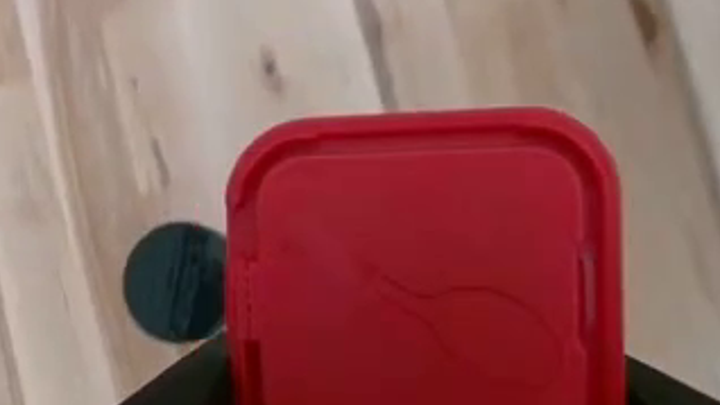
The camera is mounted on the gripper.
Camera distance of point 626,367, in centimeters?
9.3 centimeters
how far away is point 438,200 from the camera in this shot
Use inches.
3.4 inches
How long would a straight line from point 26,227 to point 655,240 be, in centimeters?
32.3 centimeters
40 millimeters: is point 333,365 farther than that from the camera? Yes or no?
yes
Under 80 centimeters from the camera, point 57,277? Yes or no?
yes
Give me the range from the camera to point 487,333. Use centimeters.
8.4 centimeters
